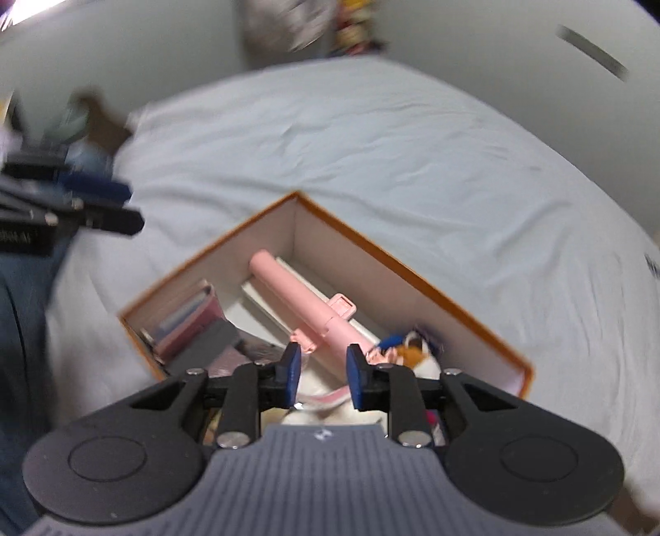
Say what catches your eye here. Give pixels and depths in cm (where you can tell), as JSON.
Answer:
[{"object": "box", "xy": [410, 276]}, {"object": "pink stick", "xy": [297, 289], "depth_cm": 31.2}]

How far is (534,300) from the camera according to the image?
39.8 cm

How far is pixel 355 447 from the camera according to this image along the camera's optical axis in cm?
5.5

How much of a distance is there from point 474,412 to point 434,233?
43.8 centimetres

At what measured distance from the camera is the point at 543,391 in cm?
31.2

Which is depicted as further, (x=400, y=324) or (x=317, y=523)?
(x=400, y=324)

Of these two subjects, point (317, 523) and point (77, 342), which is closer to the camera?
point (317, 523)

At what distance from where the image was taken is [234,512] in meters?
0.037

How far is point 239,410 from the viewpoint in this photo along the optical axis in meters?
0.068

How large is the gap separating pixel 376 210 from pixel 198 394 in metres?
0.450

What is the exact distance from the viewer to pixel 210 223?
45.2 centimetres

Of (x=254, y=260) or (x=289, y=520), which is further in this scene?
(x=254, y=260)

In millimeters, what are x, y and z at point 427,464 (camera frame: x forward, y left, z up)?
(49, -19, -36)

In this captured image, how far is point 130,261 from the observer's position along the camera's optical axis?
15.81 inches

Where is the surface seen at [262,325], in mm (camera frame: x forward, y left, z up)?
(336, 71, -54)

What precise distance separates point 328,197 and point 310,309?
253 millimetres

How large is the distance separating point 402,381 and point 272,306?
265 millimetres

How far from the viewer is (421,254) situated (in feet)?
1.434
